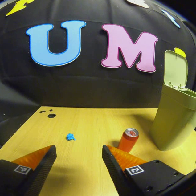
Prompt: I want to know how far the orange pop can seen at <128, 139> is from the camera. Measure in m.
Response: roughly 0.302m

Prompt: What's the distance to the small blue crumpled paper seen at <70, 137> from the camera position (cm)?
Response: roughly 38.1cm

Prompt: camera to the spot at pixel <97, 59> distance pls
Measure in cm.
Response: roughly 50.5cm

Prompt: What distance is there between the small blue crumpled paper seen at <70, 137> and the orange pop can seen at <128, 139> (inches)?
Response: roughly 9.4in

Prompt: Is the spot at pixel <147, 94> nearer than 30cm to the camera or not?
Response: no

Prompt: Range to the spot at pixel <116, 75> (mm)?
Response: roughly 559mm

